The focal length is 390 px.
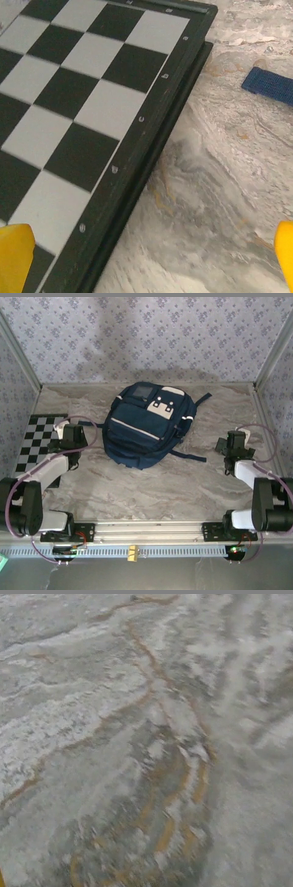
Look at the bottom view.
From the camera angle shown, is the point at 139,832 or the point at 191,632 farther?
the point at 191,632

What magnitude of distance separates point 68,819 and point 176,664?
0.080m

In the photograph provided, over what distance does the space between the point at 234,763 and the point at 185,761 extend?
0.020 m

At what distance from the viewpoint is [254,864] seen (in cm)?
14.0

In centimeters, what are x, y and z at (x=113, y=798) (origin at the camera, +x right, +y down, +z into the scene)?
(-1.3, 2.3, 15.3)

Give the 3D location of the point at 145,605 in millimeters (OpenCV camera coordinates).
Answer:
(0, -66, 187)

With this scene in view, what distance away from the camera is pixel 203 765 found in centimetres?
15.5

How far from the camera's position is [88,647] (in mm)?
179

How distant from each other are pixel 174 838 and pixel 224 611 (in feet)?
0.362

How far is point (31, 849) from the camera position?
0.148 m

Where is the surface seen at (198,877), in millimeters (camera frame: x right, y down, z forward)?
(19, 50, 140)

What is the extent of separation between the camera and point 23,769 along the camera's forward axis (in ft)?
0.523

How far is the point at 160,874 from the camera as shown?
14.1cm

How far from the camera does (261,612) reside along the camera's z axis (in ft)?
0.598

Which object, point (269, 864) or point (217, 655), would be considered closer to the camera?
point (269, 864)

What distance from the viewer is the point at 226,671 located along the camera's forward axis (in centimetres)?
17.1

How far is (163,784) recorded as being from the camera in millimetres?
154

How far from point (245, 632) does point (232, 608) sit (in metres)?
0.016

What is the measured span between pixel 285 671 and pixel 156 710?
62mm

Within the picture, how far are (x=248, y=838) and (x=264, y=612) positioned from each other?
109mm

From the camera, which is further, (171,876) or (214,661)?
(214,661)
